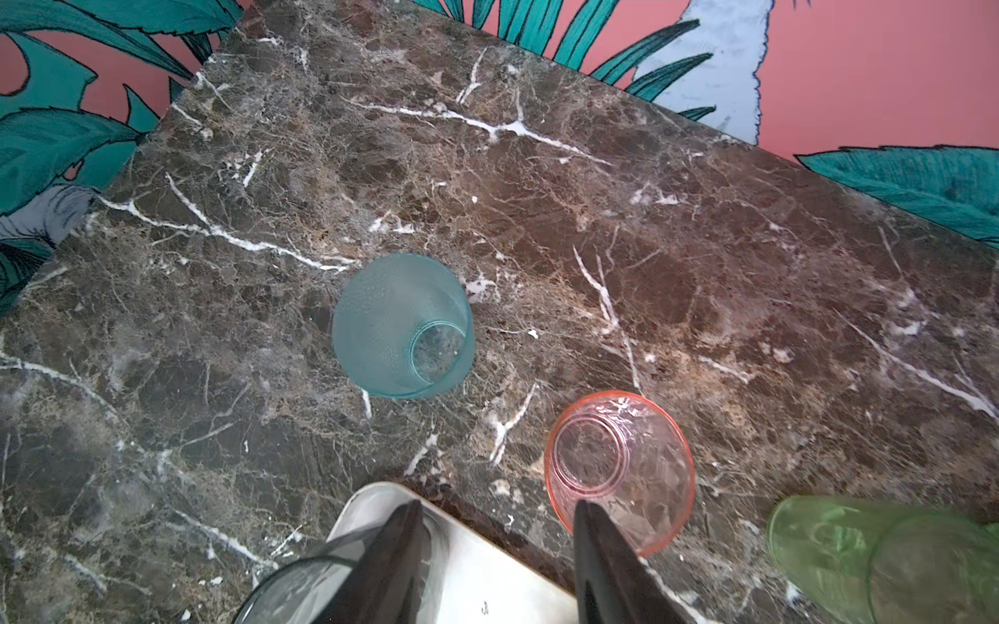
1. Would you disagree or agree with calling it a mistake to say the green tumbler at column 889, row 564 is left of the gripper from the camera's view?
Agree
2. If the photo is cropped starting at the lower edge, would the green tumbler at column 889, row 564 be removed before the frosted teal tumbler at column 404, row 336?
Yes
3. To centre the green tumbler at column 889, row 564 by trimming the frame, which side should I trim, left or right?
Left
